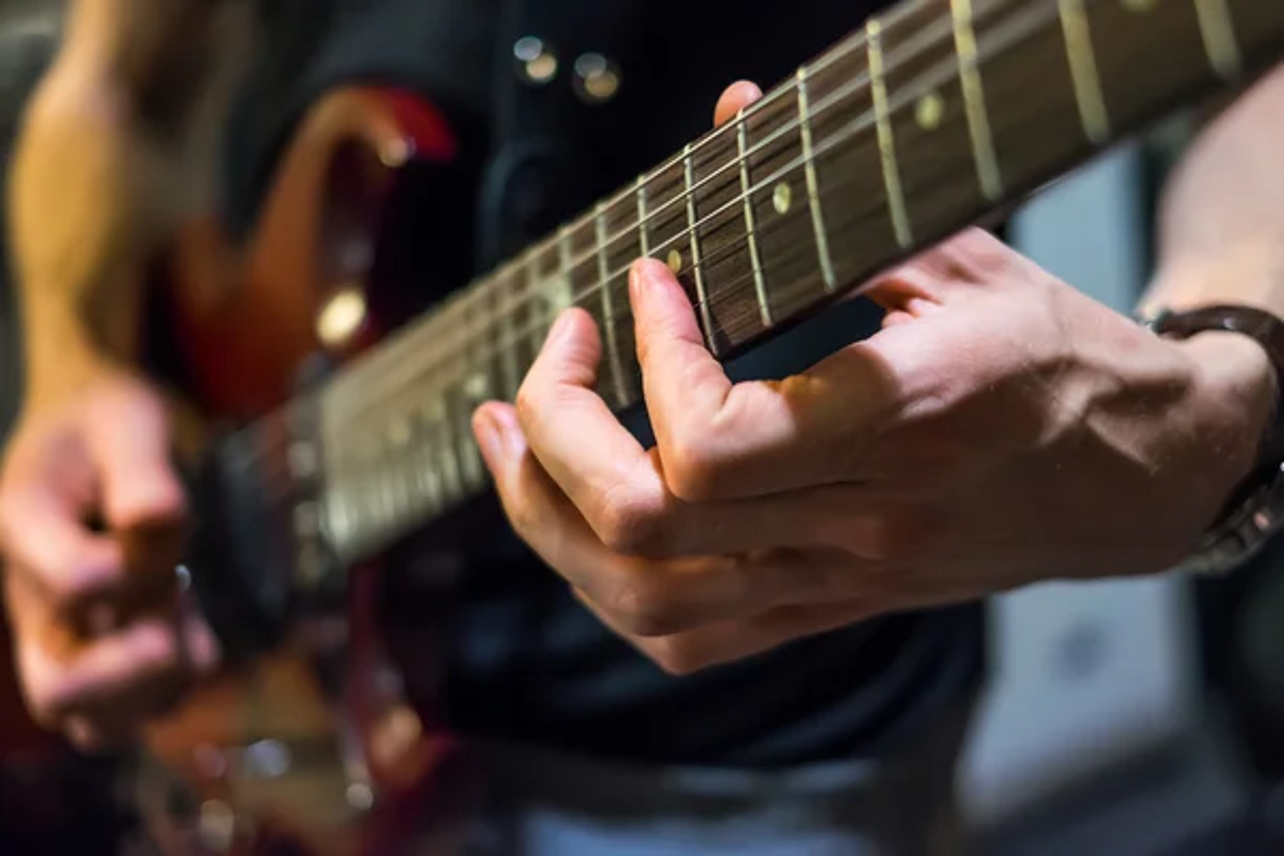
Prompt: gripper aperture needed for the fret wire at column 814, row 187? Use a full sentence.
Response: The fret wire at column 814, row 187 is roughly 2 millimetres across.

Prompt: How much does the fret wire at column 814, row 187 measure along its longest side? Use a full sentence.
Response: The object referred to as the fret wire at column 814, row 187 is roughly 46 millimetres long.

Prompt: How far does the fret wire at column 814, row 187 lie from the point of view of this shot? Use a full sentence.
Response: Relative to the camera, the fret wire at column 814, row 187 sits at a depth of 389 millimetres.

